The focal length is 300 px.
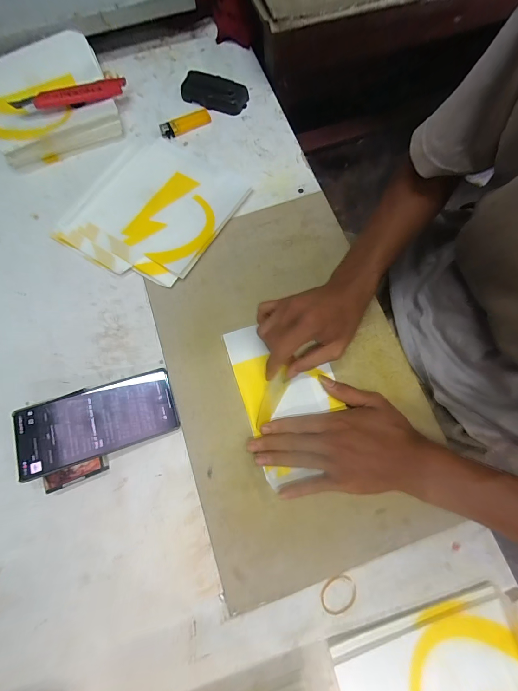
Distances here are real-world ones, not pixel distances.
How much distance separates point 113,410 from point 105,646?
0.742ft

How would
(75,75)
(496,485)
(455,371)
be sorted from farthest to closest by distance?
(75,75) > (455,371) > (496,485)

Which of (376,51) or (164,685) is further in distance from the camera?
(376,51)

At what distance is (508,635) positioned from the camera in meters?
0.295

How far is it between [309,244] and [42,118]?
436mm

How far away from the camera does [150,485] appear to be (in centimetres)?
34.6

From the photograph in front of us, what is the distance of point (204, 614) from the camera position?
31.6cm

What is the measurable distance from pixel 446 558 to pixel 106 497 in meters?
0.369

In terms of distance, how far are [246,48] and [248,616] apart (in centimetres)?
80.3

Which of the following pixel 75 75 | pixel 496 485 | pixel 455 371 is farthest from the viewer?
pixel 75 75

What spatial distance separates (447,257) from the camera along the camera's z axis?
0.424 m

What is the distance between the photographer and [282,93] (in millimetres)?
497

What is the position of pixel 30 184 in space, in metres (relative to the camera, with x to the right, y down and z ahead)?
(-0.343, -0.244, 0.439)

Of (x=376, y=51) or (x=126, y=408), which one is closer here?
(x=126, y=408)

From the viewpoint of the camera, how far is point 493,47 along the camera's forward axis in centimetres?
23.0

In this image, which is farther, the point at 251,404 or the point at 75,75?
the point at 75,75

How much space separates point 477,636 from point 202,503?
291 millimetres

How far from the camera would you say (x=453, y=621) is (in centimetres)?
29.6

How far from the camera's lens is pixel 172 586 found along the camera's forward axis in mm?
322

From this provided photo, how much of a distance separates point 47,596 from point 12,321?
31.1 cm

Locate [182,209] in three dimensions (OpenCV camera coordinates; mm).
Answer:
(-108, -194, 411)

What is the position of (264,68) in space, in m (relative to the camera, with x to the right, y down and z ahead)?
(0.010, -0.476, 0.477)

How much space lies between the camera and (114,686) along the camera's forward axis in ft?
1.011
